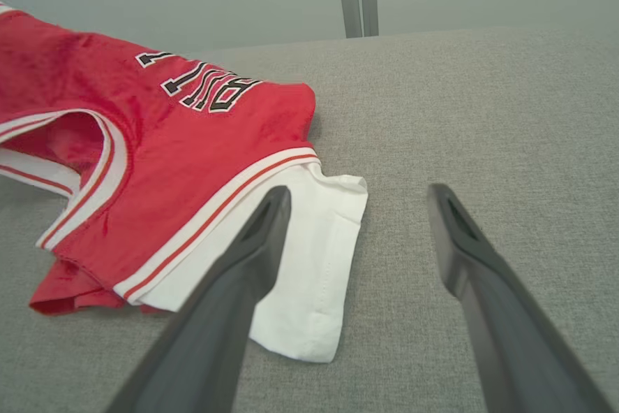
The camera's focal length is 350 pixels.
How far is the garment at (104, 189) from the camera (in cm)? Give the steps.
Actual span ~ 21.6 cm
Edges: (62, 312), (153, 50)
Span in pixels = sqrt((153 - 62)**2 + (312 - 50)**2) = 277 px
Depth = focal length * actual span / span in pixels = 350 * 21.6 / 277 = 27.3 cm
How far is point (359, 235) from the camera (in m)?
0.232
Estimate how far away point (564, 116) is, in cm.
29.2
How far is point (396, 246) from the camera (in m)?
0.224
